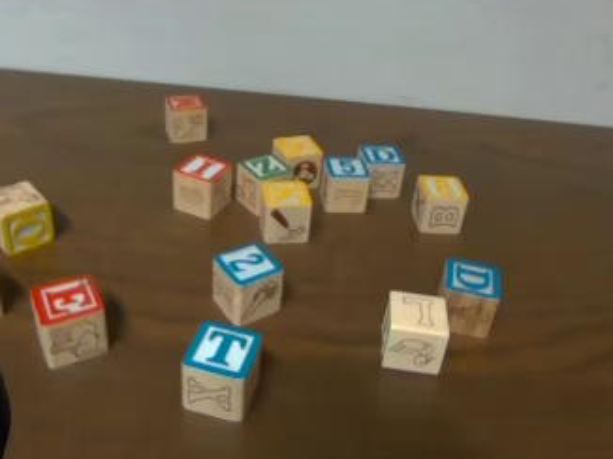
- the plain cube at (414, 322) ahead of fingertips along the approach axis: 184 millimeters
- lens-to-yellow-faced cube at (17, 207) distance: 361 millimeters
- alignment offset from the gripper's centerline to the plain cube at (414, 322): 52 millimeters to the right, then 120 millimeters down
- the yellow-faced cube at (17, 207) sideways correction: 175 millimeters to the left
